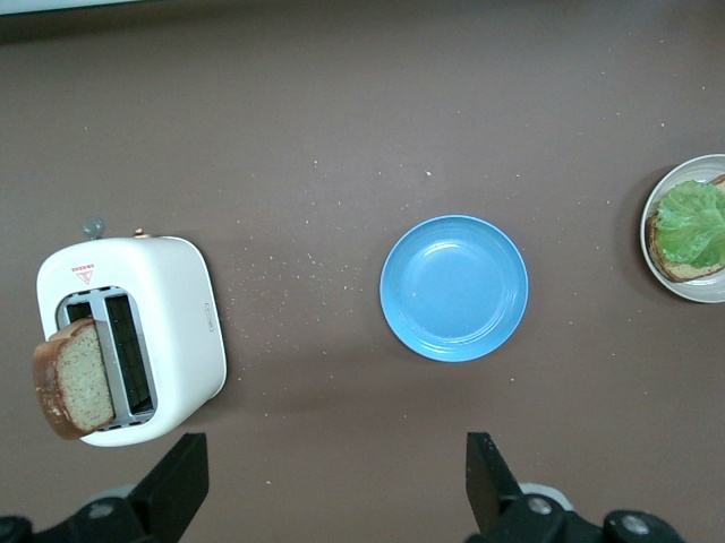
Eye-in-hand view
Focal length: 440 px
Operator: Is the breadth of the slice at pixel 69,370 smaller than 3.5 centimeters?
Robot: Nope
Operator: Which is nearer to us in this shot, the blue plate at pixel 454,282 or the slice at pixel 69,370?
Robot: Looks like the slice.
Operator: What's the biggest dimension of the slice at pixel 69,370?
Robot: Best guess, 10.2 centimeters.
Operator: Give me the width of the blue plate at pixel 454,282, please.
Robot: I'd put it at 19.7 centimeters.
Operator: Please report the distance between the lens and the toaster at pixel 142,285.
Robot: Close to 45.2 centimeters.
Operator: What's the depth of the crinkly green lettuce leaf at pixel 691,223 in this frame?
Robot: It's 56.1 centimeters away.
